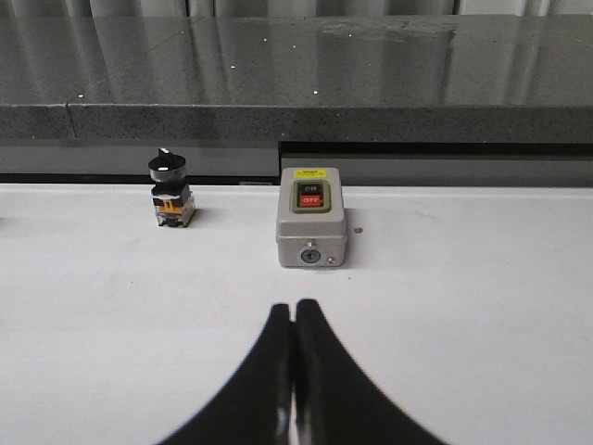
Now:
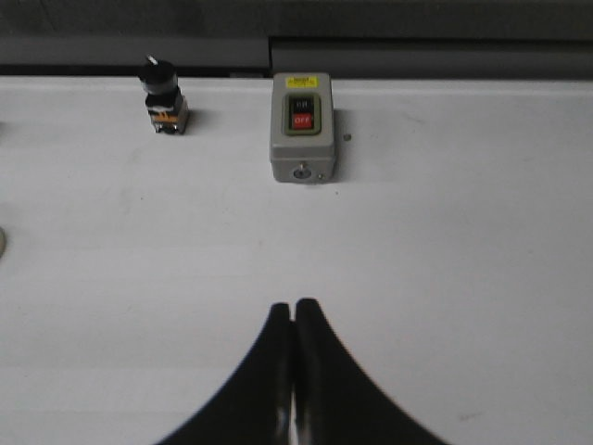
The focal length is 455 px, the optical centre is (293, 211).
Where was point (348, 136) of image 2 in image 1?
[360, 229]
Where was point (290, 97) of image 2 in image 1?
[298, 184]
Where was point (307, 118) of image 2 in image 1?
[316, 198]
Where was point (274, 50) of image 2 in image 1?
[284, 158]
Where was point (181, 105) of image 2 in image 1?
[187, 198]
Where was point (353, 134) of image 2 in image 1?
[365, 228]
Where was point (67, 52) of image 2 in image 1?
[84, 160]
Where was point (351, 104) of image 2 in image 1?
[362, 204]
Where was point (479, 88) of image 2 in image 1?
[490, 193]
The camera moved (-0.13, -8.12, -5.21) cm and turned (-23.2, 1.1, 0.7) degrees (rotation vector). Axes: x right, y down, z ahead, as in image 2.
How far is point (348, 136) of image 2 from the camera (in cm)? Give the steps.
In image 1: (360, 229)
Lens distortion: small
Corrected for the turn = (360, 229) rotated by (23.2, -1.1, -0.7) degrees = (354, 36)
Disparity in y = 36 - 136 = -100 px
Pixels from centre = 36 - 211 = -175 px
Depth = (focal length · move down - pixels from centre · move ahead) / disparity = (455 · (-8.12) - (-175) · (-5.21)) / (-100) = (-3694.6 - 911.75) / (-100) = -4606.35 / (-100) = 46.1 cm
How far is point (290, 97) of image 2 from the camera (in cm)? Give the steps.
In image 1: (298, 184)
Lens distortion: small
Corrected for the turn = (298, 184) rotated by (23.2, -1.1, -0.7) degrees = (288, -17)
Disparity in y = -17 - 97 = -114 px
Pixels from centre = -17 - 211 = -228 px
Depth = (focal length · move down - pixels from centre · move ahead) / disparity = (455 · (-8.12) - (-228) · (-5.21)) / (-114) = (-3694.6 - 1187.88) / (-114) = -4882.48 / (-114) = 42.8 cm
